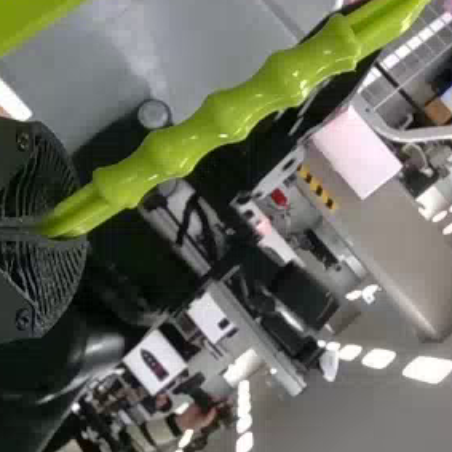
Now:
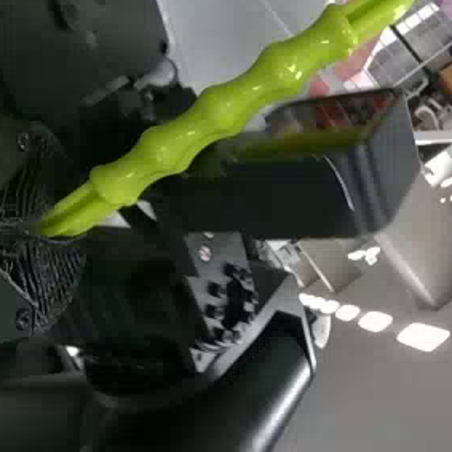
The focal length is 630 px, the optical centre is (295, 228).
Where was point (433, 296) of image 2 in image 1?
[436, 328]
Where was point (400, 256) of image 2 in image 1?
[399, 291]
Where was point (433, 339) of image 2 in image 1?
[439, 371]
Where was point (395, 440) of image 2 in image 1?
out of view
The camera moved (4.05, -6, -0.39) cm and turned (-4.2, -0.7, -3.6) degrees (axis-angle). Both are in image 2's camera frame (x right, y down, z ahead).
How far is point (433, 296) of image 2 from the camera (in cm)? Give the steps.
Same point in image 1: (436, 328)
Lens distortion: small
With the camera's turn undone = (436, 328) rotated by (4.2, 0.7, 3.6) degrees = (438, 290)
Disparity in y = 290 - 296 = -6 px, too small to triangulate
Estimated depth: about 626.0 cm
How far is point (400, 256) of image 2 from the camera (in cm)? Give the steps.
Same point in image 1: (399, 291)
Lens distortion: small
With the camera's turn undone = (399, 291) rotated by (4.2, 0.7, 3.6) degrees = (404, 251)
Disparity in y = 251 - 256 = -5 px, too small to triangulate
Estimated depth: about 633.6 cm
